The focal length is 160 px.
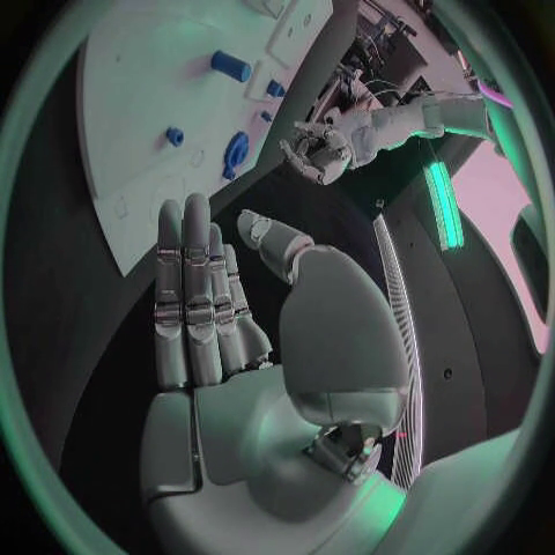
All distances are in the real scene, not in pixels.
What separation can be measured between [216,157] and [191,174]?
2.28 inches

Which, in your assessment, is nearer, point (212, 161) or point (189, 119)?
point (189, 119)

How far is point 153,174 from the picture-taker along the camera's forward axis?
12.6 centimetres

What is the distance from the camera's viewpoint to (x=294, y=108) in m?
0.394

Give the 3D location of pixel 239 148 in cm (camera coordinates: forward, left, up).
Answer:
(24.6, 6.2, 18.9)

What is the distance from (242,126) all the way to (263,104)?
0.061 m

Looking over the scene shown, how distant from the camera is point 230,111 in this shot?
0.570ft

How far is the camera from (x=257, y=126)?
277mm

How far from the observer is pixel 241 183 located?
425 millimetres

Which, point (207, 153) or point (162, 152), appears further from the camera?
point (207, 153)

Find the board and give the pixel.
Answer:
(128, 94)

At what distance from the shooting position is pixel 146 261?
21.0 cm

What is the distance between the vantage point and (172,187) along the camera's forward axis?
0.170 m

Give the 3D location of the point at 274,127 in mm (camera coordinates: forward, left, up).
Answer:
(379, -3, 350)

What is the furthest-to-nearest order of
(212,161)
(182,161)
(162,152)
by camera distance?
(212,161)
(182,161)
(162,152)

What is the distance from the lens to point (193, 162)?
0.588ft

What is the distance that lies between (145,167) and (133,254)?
10.0cm

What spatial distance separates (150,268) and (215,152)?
0.196 metres
